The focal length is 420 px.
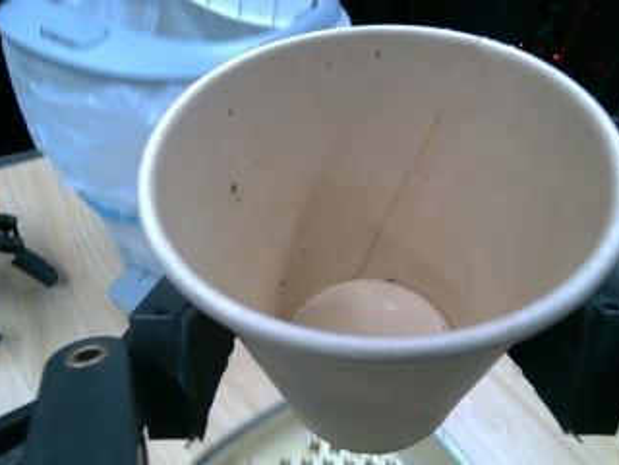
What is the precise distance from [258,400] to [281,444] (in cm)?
13.6

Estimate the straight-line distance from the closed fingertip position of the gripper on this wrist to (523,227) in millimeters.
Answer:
44

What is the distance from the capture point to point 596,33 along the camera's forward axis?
5.536 ft

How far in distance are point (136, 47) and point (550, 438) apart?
40.7 centimetres

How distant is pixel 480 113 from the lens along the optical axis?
8.1 cm

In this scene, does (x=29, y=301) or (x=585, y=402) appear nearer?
(x=585, y=402)

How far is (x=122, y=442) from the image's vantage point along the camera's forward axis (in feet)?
0.163

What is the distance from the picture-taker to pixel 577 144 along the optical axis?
0.062 meters

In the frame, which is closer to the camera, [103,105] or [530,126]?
[530,126]

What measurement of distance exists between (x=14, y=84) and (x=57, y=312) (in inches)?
8.09

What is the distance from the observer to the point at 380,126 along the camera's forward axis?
9.4 centimetres

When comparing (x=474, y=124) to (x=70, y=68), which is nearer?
(x=474, y=124)

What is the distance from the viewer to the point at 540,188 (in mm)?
72

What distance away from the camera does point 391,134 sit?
9.5cm

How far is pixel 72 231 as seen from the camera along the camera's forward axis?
46.8cm

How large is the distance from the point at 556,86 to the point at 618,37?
2144 millimetres

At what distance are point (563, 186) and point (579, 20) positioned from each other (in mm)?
2156

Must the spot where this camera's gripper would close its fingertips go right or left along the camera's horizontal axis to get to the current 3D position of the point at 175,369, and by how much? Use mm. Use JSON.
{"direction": "left", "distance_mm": 36}

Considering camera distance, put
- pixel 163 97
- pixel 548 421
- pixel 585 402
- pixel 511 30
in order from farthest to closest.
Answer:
pixel 511 30 > pixel 548 421 > pixel 163 97 > pixel 585 402

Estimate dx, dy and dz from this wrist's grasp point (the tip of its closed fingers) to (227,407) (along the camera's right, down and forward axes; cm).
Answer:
(-7.9, 13.4, 22.9)

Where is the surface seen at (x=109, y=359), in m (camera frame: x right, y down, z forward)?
(-0.030, 0.019, 0.064)

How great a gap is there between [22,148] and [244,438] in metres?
1.705

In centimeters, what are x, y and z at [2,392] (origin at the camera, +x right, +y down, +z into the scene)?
(-24.3, 12.7, 34.3)

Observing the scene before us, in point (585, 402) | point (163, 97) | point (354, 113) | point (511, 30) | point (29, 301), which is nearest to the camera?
point (585, 402)

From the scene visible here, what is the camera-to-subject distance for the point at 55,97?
24.7cm

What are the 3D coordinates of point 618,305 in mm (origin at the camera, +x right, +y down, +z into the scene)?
(50, 12, 65)

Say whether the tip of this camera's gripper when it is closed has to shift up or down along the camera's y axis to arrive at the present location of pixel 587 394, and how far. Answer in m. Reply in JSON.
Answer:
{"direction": "down", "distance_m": 0.021}
